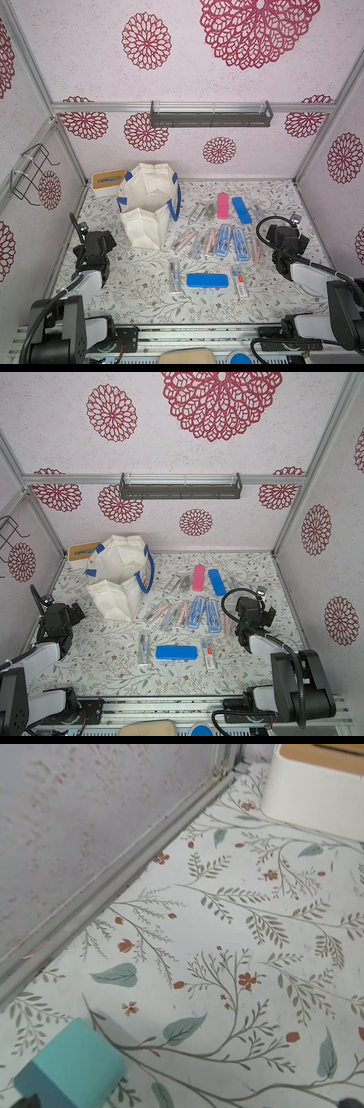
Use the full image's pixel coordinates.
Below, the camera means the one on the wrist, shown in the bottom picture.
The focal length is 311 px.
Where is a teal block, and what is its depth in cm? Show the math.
Pixel: (72, 1078)
Opposite edges: (43, 1049), (102, 1107)
Size in pixels = sqrt((102 - 43)^2 + (1107 - 1049)^2) = 83 px
True size: about 4.3 cm
Distance from the camera = focal length * true size / size in pixels = 311 * 4.3 / 83 = 16.1 cm
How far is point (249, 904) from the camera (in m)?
0.281
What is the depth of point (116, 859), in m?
0.353
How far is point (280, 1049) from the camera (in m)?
0.206
